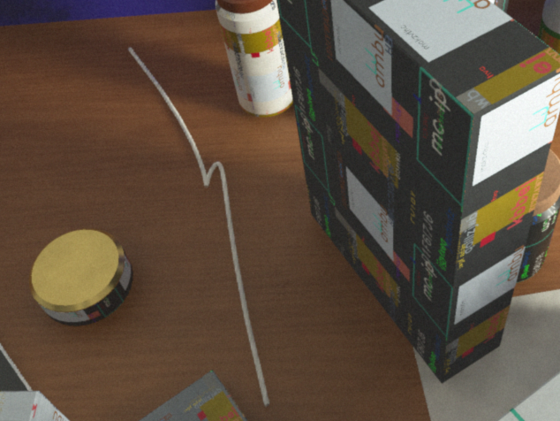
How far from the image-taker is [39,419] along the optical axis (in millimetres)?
417

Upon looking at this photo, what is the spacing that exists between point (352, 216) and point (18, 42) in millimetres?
539

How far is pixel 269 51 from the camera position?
68.9cm

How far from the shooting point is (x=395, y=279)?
0.55 meters

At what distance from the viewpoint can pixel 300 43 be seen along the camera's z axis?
481 mm

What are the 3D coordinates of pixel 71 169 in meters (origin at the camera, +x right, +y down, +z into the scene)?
(-0.215, -0.043, 0.756)

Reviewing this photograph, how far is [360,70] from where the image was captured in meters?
0.41

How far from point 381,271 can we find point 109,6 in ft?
1.70

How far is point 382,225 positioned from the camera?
512mm

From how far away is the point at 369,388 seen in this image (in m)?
0.58

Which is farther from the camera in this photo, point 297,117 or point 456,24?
point 297,117

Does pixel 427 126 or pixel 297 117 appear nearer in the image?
pixel 427 126

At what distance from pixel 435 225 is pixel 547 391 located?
0.16 meters

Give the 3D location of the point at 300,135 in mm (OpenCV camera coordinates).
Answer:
(17, -60, 586)

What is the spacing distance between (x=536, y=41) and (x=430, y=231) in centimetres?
13.5

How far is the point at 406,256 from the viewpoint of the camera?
49.7 centimetres
